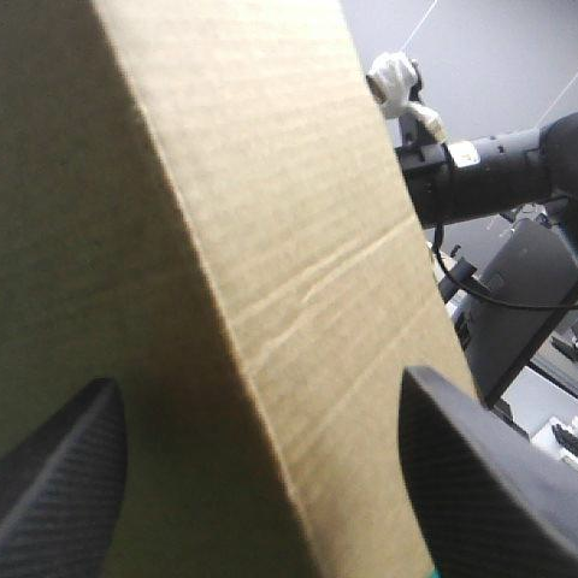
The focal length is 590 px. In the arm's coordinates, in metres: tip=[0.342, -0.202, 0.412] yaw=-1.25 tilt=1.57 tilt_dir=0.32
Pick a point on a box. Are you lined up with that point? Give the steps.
Box: pixel (176, 241)
Where the gripper would land if it went straight down: (229, 456)
Error right in the picture ≈ -0.034 m
Error up in the picture ≈ 0.004 m
Picture right, in the arm's axes = (cos(yaw), sin(yaw)) = (cos(-1.25), sin(-1.25)) = (0.315, -0.949)
Picture up, in the arm's axes = (-sin(yaw), cos(yaw)) = (0.949, 0.315)
Move = error right × picture right + error up × picture up = -0.034 × (0.315, -0.949) + 0.004 × (0.949, 0.315) = (-0.007, 0.034) m
Goal = tip + move = (0.342, -0.202) + (-0.007, 0.034) = (0.335, -0.168) m
Distance to move = √((-0.007)² + 0.034²) = 0.035 m
Lined up (within 0.02 m)? 0.035 ≥ 0.02, so no
